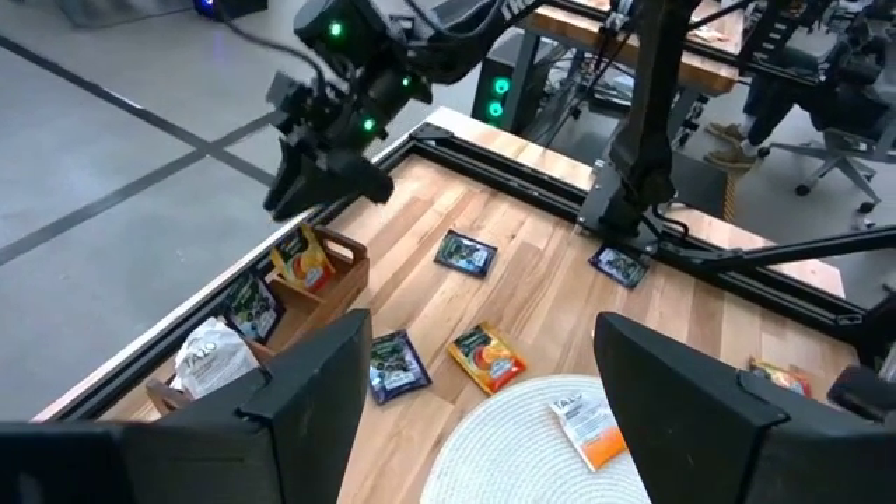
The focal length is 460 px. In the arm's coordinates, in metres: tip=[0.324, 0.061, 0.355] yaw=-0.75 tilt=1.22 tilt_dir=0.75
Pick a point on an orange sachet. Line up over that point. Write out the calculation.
Orange sachet: at (298, 259)
Going straight down, the gripper lands: below the image
Offset right in the image ≈ -0.137 m
Offset up in the image ≈ 0.318 m
Image right, in the arm's axes = (cos(yaw), sin(yaw)) = (cos(-0.75), sin(-0.75)) = (0.732, -0.682)
Image up, in the arm's axes = (-sin(yaw), cos(yaw)) = (0.682, 0.732)
Move = offset right · image right + offset up · image up = -0.137 · (0.732, -0.682) + 0.318 · (0.682, 0.732) = (0.117, 0.326) m
Target = tip + move = (0.324, 0.061) + (0.117, 0.326) = (0.441, 0.387) m
Distance to move = √(0.117² + 0.326²) = 0.346 m
Lined up already (within 0.02 m)? 0.346 ≥ 0.02, so no
